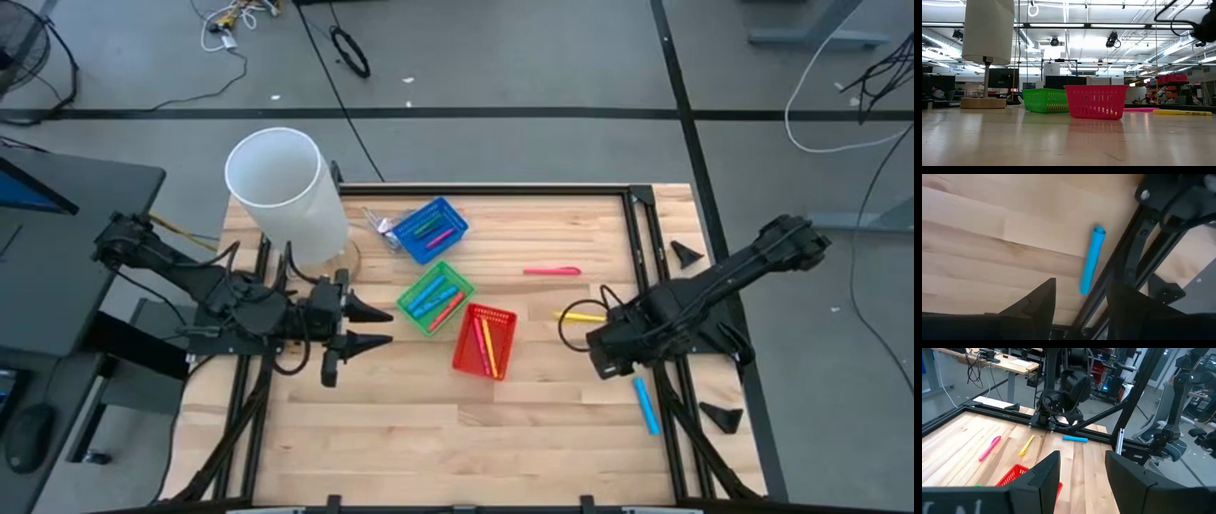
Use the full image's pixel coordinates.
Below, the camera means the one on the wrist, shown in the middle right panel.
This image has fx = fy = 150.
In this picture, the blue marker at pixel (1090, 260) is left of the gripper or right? right
